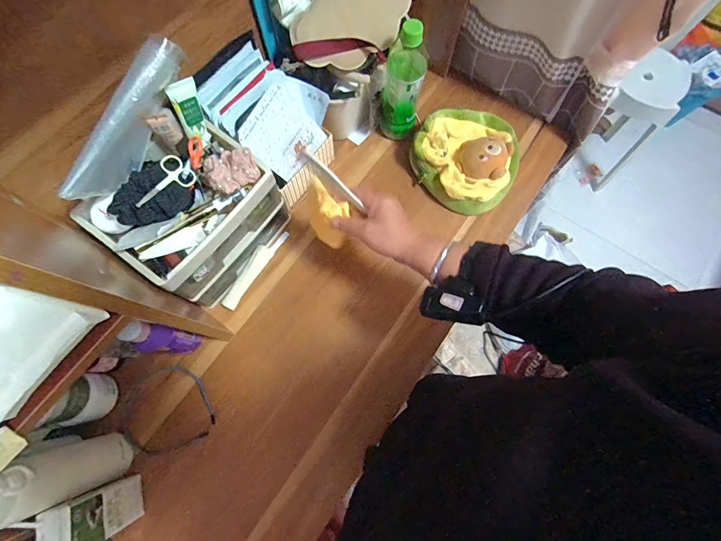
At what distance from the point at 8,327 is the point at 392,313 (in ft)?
1.465

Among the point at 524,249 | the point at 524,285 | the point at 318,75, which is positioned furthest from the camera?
the point at 524,249

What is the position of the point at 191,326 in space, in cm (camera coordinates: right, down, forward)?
(-20.7, 6.9, 42.2)

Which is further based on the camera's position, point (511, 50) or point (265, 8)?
point (511, 50)

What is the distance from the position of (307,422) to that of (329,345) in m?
0.120

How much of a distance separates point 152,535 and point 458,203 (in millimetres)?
687

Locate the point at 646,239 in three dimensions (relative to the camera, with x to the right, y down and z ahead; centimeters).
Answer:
(115.3, -12.4, 138.3)

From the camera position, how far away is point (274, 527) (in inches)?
18.65

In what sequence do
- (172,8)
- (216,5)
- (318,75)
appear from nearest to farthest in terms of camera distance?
(172,8) < (216,5) < (318,75)

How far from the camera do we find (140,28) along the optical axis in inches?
15.27

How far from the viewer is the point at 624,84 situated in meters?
1.094

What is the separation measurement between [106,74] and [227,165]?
15.5cm

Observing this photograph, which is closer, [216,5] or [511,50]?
[216,5]

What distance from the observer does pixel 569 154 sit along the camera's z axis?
26.69 inches

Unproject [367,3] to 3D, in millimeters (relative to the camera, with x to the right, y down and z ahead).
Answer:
(10, -394, 507)

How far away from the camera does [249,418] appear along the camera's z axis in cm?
52.5

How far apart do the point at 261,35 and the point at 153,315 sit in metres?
0.440

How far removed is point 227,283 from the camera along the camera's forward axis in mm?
568

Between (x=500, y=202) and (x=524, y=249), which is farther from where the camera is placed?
(x=524, y=249)

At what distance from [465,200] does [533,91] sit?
0.866 feet

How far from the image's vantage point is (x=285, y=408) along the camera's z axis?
0.533m

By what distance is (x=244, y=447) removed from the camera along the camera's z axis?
0.513 meters

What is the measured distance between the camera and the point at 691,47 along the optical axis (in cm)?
134.7
